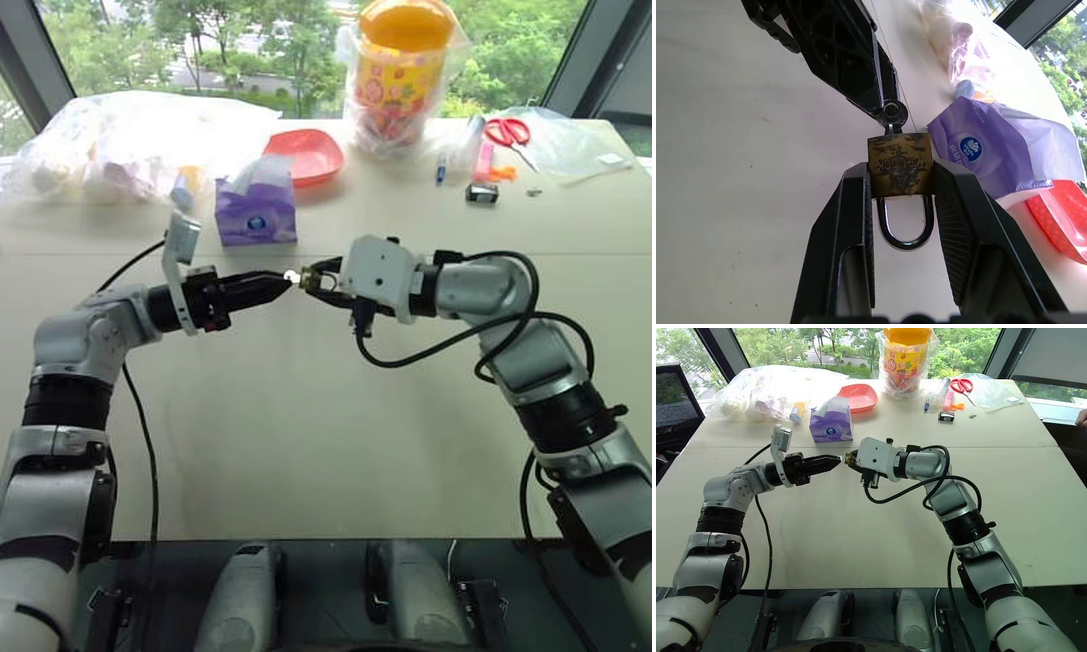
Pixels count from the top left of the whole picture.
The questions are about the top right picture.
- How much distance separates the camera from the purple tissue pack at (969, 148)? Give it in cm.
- 26.5 cm.
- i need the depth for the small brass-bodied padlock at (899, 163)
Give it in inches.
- The small brass-bodied padlock at (899, 163) sits about 3.8 in away.
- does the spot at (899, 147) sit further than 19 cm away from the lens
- No.
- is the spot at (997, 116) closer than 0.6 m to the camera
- Yes.
